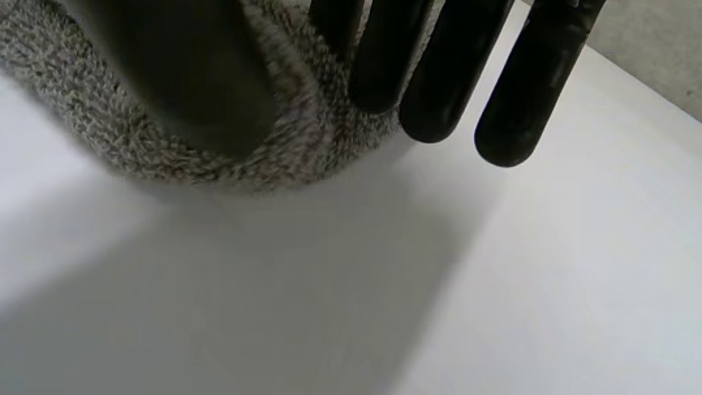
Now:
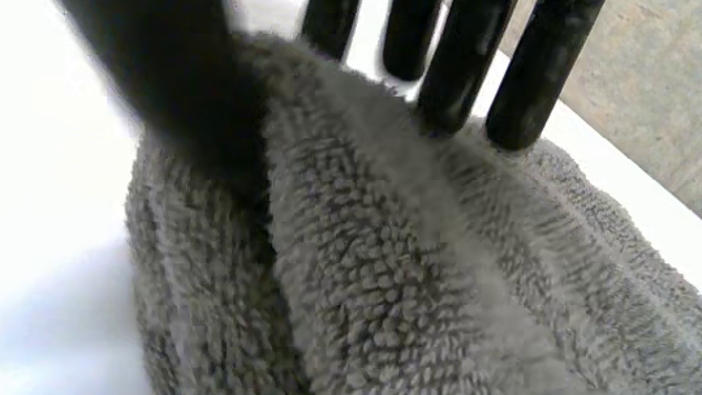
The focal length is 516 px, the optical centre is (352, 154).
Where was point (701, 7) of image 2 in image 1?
out of view
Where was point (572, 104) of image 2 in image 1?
out of view
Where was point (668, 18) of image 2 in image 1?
out of view
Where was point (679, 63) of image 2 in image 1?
out of view
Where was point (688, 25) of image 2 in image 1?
out of view
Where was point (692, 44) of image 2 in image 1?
out of view
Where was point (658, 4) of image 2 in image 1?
out of view
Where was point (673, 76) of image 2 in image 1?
out of view
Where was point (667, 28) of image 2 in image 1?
out of view
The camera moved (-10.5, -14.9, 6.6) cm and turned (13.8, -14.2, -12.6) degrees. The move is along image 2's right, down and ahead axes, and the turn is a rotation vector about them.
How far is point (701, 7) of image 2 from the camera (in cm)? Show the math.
Same point in image 1: out of view, so can't triangulate
Depth by eye ≈ 56.0 cm
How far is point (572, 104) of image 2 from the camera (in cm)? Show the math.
Same point in image 1: out of view, so can't triangulate
Depth by eye ≈ 66.1 cm
